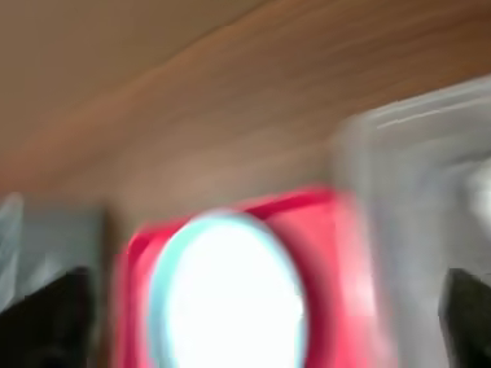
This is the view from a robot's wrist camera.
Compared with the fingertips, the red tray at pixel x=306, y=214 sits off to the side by 3 cm to the right.
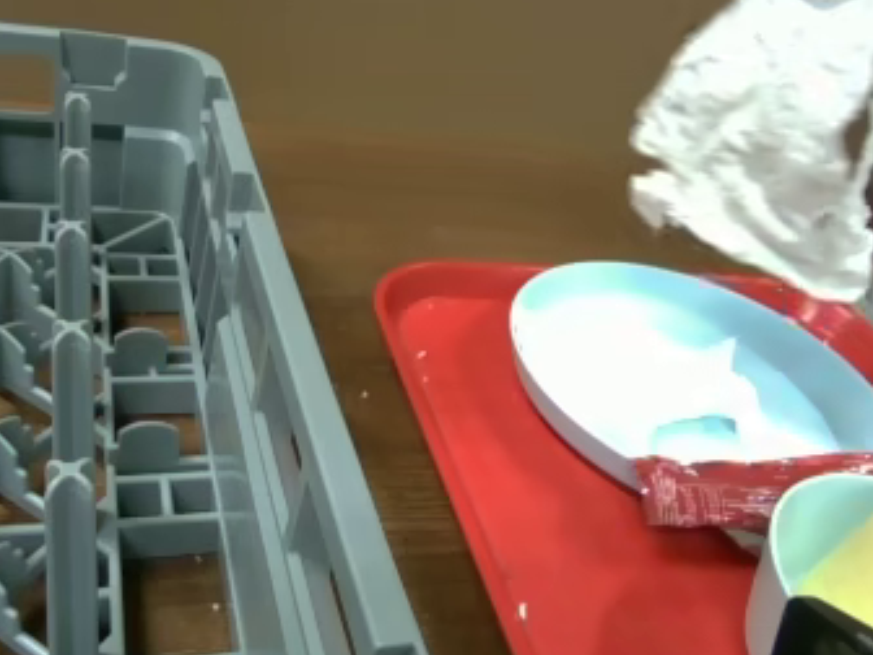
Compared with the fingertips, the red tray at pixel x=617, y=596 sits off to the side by 9 cm to the right.
